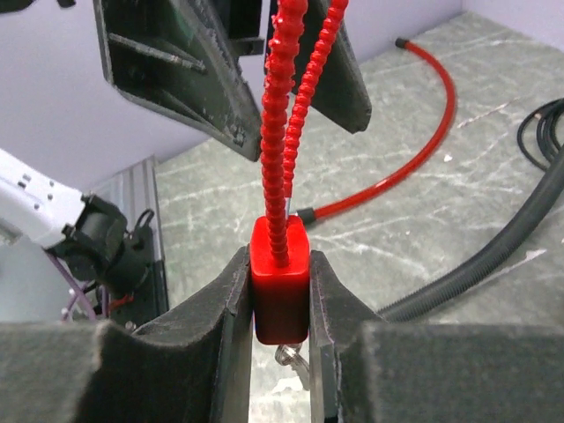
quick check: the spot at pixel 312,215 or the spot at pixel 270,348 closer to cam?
The spot at pixel 270,348 is closer.
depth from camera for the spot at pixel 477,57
64.2cm, roughly.
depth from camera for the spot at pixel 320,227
That's 52.3cm.
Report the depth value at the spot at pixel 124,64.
I'd estimate 16.2cm.
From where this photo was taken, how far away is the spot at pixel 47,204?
It's about 43.4cm away.
